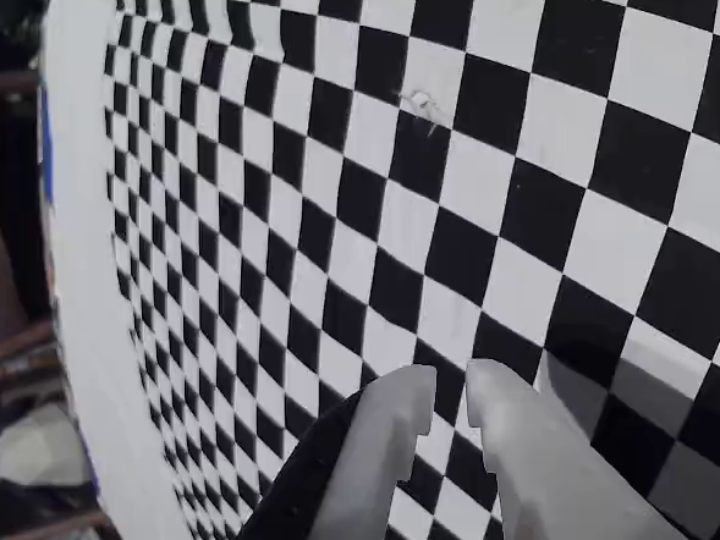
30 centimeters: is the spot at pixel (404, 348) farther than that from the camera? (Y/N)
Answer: N
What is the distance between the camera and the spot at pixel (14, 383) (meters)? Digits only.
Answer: 1.446
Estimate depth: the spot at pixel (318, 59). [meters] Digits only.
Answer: 0.197
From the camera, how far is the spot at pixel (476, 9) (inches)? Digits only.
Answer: 5.8
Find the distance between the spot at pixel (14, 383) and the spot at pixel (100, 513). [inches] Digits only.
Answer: 17.5
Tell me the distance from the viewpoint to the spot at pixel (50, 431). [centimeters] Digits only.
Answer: 140.0
